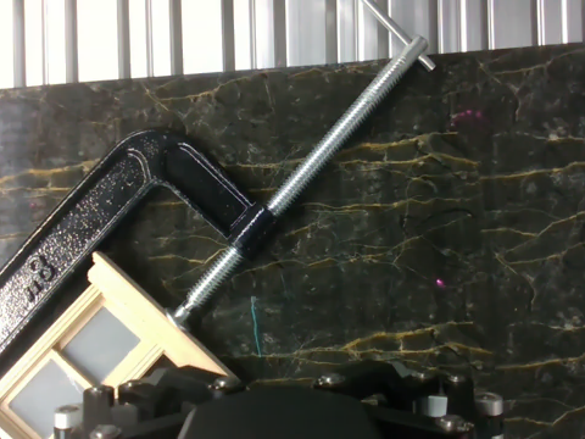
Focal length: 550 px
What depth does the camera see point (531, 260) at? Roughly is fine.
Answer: 0.43 meters
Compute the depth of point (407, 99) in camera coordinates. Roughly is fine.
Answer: 0.43 meters
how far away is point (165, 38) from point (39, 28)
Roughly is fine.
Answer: 0.10 meters
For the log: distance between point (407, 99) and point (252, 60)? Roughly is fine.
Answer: 0.12 meters
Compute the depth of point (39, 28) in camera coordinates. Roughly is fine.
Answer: 0.42 meters
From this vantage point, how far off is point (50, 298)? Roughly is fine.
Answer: 0.41 meters
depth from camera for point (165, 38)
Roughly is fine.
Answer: 0.42 meters
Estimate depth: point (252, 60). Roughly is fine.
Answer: 0.43 meters
